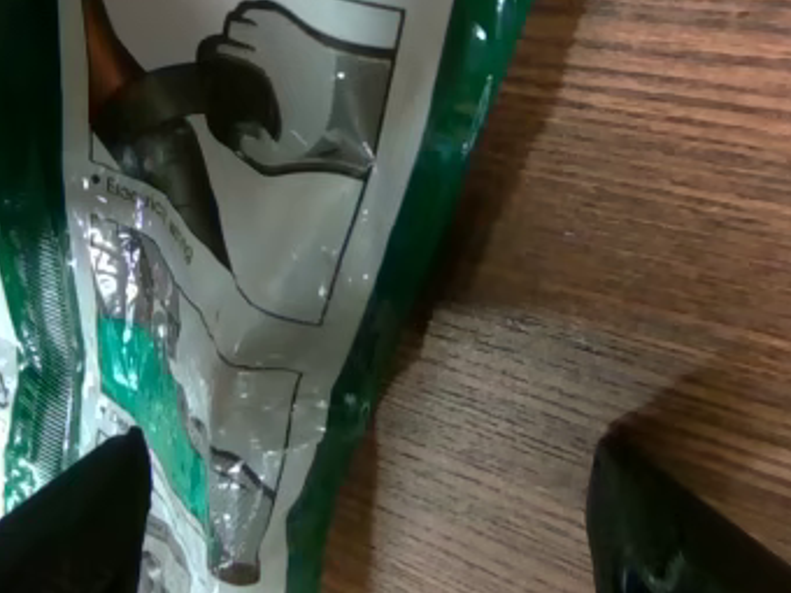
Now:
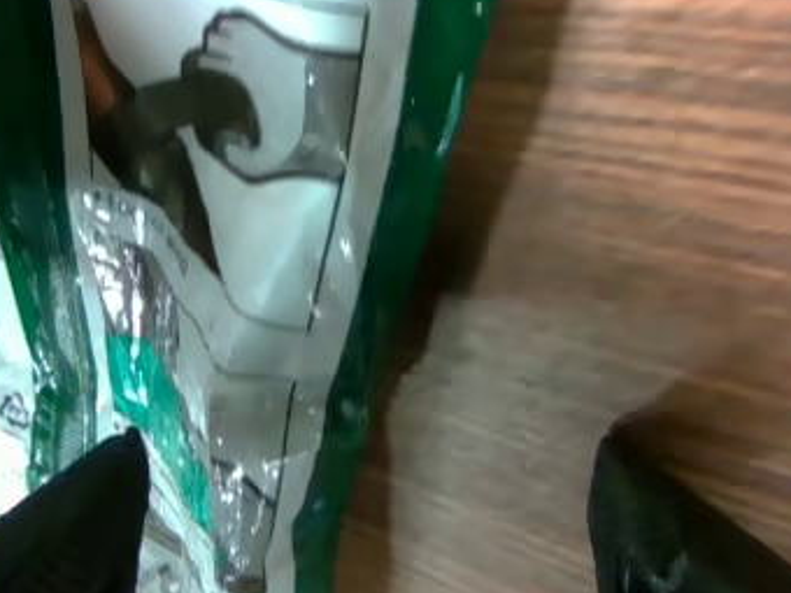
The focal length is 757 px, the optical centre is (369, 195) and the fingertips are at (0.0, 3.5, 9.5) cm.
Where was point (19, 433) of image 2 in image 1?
out of view
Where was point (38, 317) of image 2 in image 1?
[24, 297]
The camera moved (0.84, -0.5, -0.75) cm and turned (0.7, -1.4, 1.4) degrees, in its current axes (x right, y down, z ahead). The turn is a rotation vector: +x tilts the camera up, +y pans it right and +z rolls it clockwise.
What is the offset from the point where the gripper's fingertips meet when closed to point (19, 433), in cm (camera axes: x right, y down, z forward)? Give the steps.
In image 1: out of view, so can't triangulate
Depth by eye ≈ 15.5 cm
Right of the camera = (x − centre x) × depth / focal length = (19 − 369) × 15.5 / 757 = -7.2 cm
Down from the camera = (y − centre y) × depth / focal length = (433 − 195) × 15.5 / 757 = 4.9 cm
Offset = (right, down, depth) − fingertips = (-7.2, 4.9, 15.5) − (0.0, 3.5, 9.5) = (-7.2, 1.4, 6.0) cm
Would closing now pinch that exact spot? no
